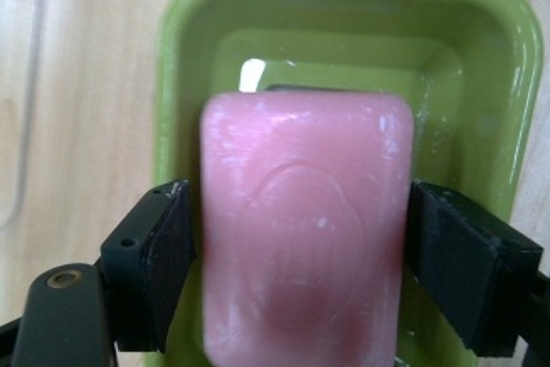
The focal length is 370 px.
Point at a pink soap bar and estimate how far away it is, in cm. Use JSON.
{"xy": [305, 164], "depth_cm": 7.6}
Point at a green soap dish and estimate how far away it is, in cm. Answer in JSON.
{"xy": [446, 53], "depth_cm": 10.3}
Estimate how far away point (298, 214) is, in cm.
7.7
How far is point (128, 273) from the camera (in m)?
0.07
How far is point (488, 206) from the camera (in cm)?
8.7
